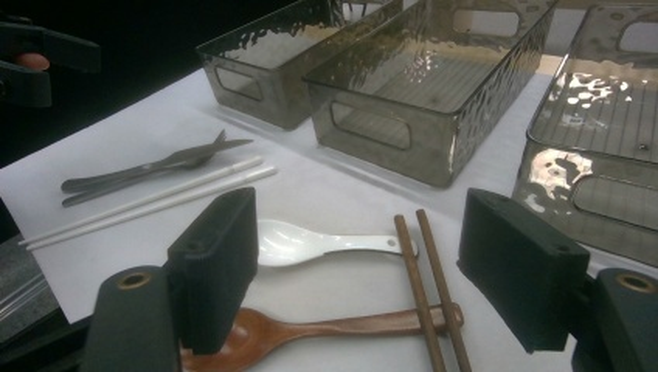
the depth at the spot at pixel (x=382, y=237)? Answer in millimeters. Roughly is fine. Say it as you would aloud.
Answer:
Two hundred fifty millimetres.
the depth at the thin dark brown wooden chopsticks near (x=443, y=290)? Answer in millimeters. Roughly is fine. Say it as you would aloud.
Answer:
Two hundred fourteen millimetres.
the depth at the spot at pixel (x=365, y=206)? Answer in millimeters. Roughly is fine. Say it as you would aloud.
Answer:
Two hundred ninety-two millimetres.
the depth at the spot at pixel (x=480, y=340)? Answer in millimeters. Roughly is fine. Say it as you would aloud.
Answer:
Two hundred millimetres.
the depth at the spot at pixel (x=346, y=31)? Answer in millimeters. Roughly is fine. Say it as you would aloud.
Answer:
Four hundred six millimetres.
